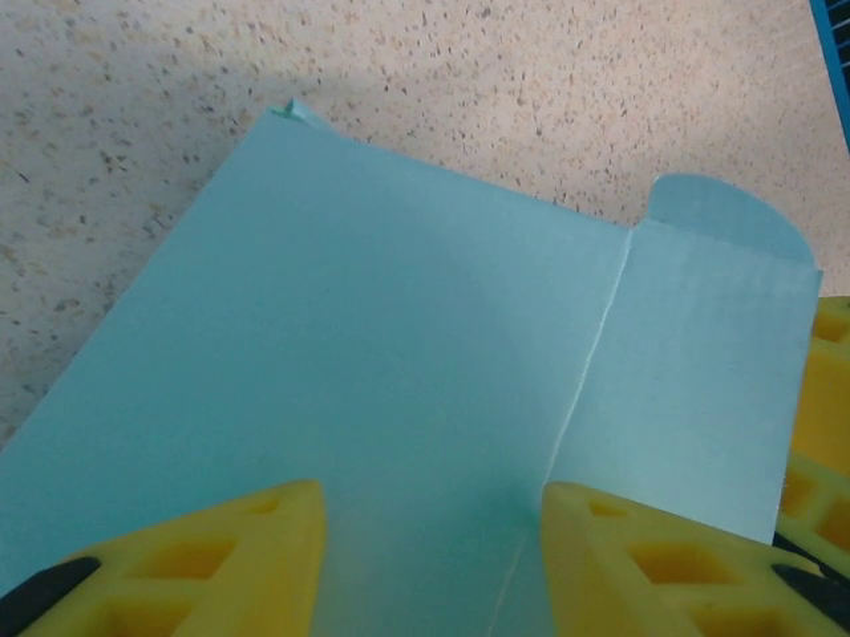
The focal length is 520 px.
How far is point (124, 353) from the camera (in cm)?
11.4
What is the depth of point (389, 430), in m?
0.10
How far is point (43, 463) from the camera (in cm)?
10.5
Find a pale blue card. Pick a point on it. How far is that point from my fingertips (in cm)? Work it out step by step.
Where the fingertips would meet: pixel (431, 507), depth ≈ 9.3 cm
Pale blue card: pixel (385, 325), depth ≈ 11.4 cm
Ahead = object depth − fingertip depth = 11.4 − 9.3 = 2.1 cm
Right of the fingertips ≈ -1.0 cm
Down from the fingertips ≈ -3.2 cm
Distance = √(ahead² + right² + down²) = √(2.1² + (-1.0)² + (-3.2)²) = 4.0 cm
